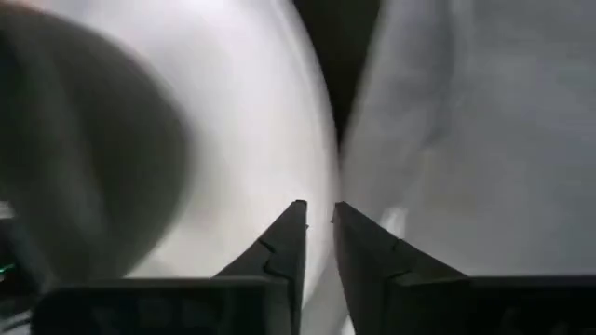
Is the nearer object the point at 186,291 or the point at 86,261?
the point at 186,291

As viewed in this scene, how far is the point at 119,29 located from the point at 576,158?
0.215 metres

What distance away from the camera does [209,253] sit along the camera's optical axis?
0.583 ft

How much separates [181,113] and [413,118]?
121 millimetres

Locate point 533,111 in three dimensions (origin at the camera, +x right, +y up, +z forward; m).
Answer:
(0.079, 0.018, 0.100)

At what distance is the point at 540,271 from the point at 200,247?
0.535ft

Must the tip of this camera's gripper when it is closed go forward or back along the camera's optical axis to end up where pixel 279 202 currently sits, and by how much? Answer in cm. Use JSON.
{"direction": "forward", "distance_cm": 4.2}

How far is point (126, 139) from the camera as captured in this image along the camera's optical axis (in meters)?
0.176

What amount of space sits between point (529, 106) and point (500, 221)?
43 millimetres

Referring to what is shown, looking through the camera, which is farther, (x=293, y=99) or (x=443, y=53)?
(x=293, y=99)

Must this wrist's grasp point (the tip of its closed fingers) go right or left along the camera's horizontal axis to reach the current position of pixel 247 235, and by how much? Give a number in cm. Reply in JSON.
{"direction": "left", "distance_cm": 3.7}

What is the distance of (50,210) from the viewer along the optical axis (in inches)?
6.90

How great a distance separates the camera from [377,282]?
0.067m

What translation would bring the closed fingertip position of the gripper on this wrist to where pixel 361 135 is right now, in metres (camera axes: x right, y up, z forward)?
(0.018, 0.032, 0.024)

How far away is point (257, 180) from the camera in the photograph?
155mm

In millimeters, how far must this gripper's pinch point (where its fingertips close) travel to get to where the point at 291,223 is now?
28

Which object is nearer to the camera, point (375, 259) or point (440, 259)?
point (375, 259)

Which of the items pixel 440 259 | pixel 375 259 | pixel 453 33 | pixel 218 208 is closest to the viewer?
pixel 375 259

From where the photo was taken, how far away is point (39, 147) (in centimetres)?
17.2

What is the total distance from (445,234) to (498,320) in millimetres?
99

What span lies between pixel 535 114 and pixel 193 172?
0.159 metres

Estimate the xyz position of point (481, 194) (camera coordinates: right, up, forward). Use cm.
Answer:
(7.1, -1.1, 11.6)

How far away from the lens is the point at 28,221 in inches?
6.83

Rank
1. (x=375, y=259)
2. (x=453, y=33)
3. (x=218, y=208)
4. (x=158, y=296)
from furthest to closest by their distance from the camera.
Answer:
(x=218, y=208) → (x=453, y=33) → (x=375, y=259) → (x=158, y=296)

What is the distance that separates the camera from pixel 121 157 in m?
0.177

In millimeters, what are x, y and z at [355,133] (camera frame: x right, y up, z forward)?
(26, 15, 134)

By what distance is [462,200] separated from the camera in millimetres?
120
